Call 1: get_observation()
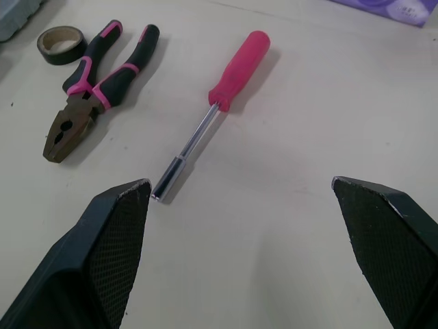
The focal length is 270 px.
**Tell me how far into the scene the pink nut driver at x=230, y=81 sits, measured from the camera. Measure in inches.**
approximately 8.0 in

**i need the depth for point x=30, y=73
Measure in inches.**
approximately 9.0 in

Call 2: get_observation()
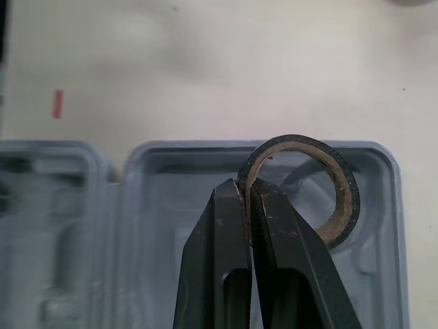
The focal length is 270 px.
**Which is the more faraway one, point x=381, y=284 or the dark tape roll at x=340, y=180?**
point x=381, y=284

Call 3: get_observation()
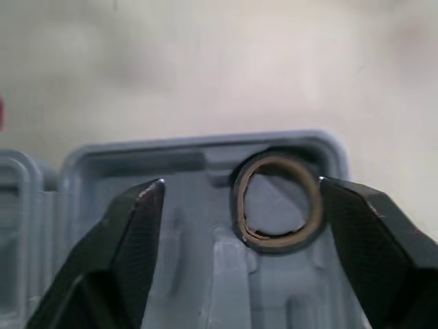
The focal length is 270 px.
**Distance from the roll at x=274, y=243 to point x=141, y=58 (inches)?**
approximately 4.4 in

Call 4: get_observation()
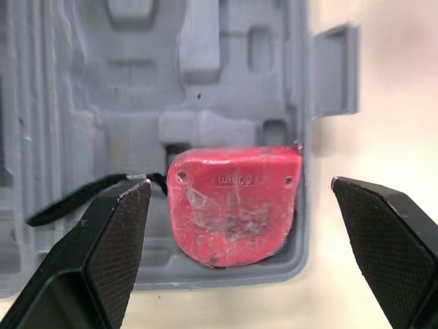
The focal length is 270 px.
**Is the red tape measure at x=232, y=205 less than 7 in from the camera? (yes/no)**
yes

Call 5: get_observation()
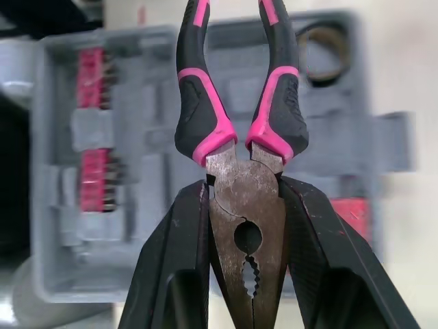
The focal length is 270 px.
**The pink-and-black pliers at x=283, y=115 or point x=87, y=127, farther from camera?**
point x=87, y=127

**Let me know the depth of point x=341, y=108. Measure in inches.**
approximately 7.7 in

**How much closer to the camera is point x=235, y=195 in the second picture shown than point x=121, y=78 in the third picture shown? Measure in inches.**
2.2 in

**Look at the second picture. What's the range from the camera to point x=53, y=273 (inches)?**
approximately 4.9 in

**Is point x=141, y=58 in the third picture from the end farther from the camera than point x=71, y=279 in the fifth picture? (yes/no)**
no

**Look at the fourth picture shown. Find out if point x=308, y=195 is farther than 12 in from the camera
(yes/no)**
no

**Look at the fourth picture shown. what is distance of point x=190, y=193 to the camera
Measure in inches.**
approximately 4.4 in

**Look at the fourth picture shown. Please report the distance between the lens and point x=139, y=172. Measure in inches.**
approximately 5.1 in

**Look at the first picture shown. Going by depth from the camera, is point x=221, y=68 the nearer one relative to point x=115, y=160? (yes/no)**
no

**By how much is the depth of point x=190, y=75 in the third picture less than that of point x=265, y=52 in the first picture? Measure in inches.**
3.9 in

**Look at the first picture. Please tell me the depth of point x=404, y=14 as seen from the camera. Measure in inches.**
approximately 9.9 in

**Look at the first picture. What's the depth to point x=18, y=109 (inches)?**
approximately 8.2 in

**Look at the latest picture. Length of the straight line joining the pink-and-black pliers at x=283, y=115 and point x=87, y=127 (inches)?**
approximately 6.4 in

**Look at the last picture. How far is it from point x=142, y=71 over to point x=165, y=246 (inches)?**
approximately 7.1 in

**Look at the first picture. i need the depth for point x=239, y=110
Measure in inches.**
approximately 8.1 in

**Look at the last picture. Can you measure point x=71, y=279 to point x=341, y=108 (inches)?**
approximately 9.4 in

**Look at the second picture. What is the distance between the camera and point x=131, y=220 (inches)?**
approximately 4.9 in

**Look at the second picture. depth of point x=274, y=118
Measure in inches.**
approximately 5.3 in

